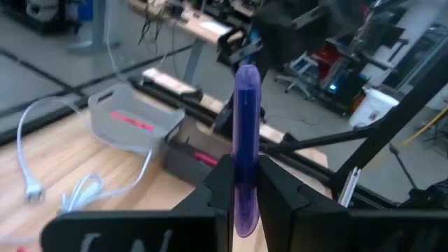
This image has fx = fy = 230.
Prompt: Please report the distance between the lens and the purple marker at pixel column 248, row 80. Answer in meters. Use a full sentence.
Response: The camera is separated from the purple marker at pixel column 248, row 80 by 0.088 meters.

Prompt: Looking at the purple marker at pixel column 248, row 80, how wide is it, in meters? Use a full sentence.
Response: Width-wise, the purple marker at pixel column 248, row 80 comes in at 0.011 meters.

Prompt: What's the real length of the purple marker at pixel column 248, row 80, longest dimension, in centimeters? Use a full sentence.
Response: At full length, the purple marker at pixel column 248, row 80 measures close to 8.0 centimeters.

